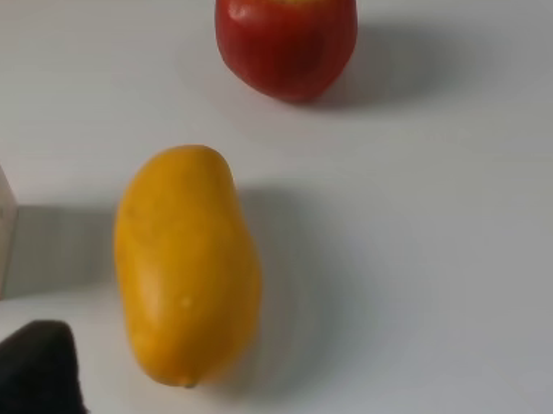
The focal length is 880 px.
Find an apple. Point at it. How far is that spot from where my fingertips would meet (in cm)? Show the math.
Where the fingertips would meet: at (410, 341), depth ≈ 12.0 cm
Apple: at (285, 20), depth ≈ 44.9 cm
Ahead = object depth − fingertip depth = 44.9 − 12.0 = 32.9 cm
Right of the fingertips ≈ -5.7 cm
Down from the fingertips ≈ -8.1 cm
Total distance = √(ahead² + right² + down²) = √(32.9² + (-5.7)² + (-8.1)²) = 34.4 cm
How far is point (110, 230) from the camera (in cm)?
44.3
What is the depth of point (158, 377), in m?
0.350
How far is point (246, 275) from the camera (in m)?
0.366
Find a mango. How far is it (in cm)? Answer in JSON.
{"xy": [187, 262], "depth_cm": 35.5}
